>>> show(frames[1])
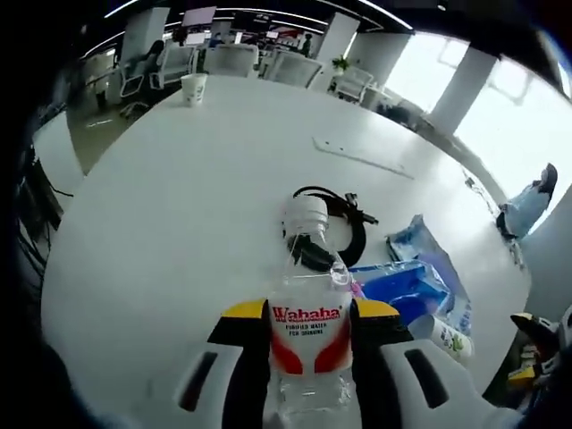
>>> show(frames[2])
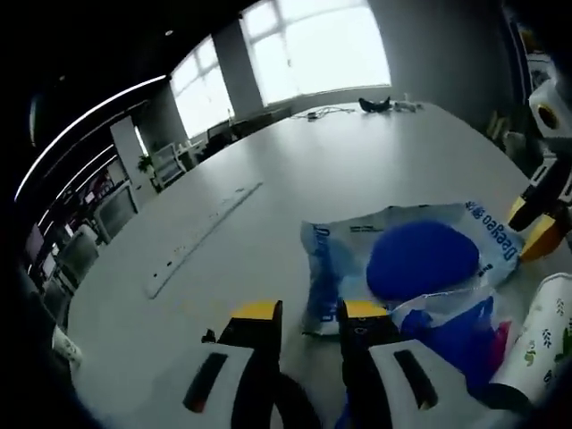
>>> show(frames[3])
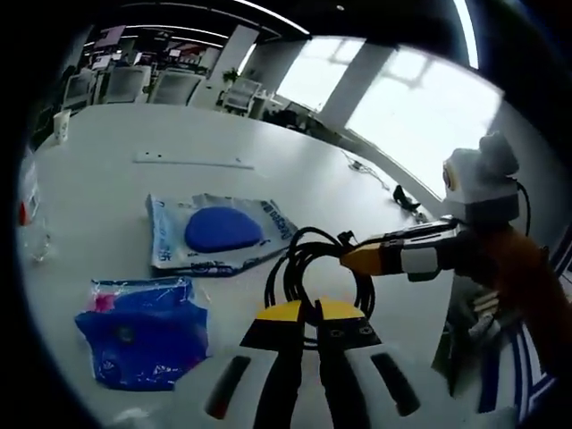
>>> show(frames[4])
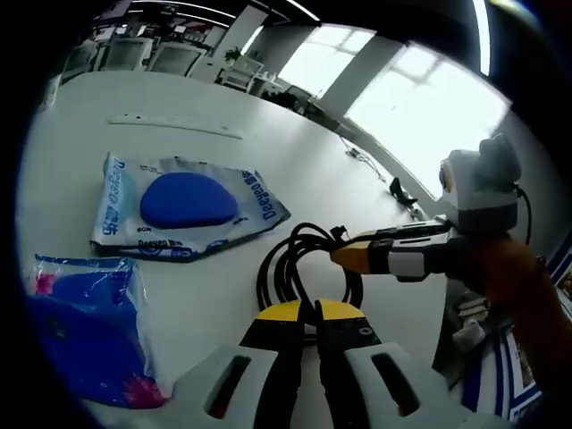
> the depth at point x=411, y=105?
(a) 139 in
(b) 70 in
b
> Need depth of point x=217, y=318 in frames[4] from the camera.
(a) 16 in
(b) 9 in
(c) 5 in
c
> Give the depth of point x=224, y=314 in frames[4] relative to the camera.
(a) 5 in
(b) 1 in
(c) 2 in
a
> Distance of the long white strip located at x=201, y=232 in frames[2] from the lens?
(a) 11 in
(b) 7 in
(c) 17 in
a
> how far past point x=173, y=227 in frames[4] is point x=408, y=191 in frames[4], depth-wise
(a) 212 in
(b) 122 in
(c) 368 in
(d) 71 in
d
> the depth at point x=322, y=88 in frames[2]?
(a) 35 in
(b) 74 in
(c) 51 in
b
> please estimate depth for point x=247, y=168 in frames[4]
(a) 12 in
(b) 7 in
a
